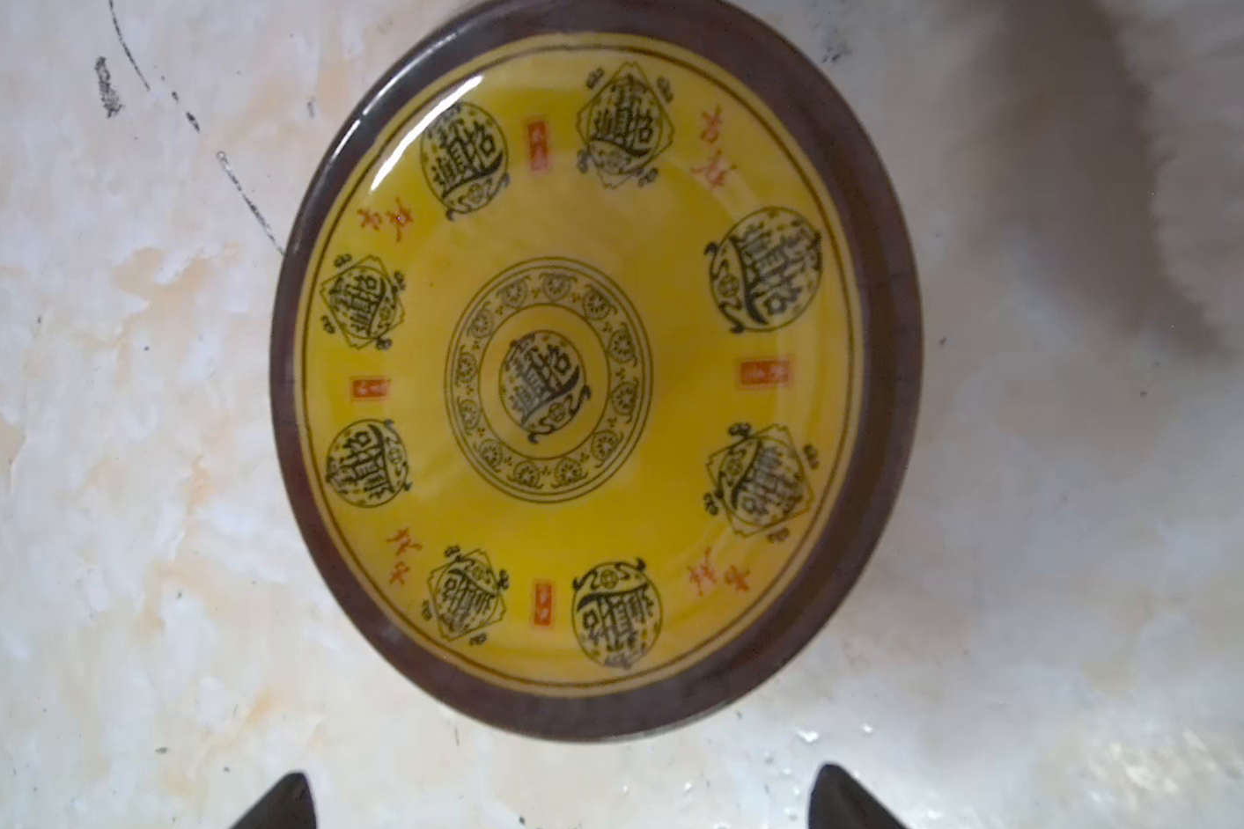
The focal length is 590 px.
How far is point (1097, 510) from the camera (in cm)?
11.0
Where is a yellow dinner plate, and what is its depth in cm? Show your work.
Position in the image: (598, 355)
Opposite edges: (274, 406), (918, 314)
Size in the image = sqrt((918 - 274)**2 + (406 - 314)**2) = 651 px
True size ~ 15.4 cm
Distance = focal length * true size / size in the image = 590 * 15.4 / 651 = 14.0 cm
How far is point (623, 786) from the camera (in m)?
0.148
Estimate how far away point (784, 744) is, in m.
0.133
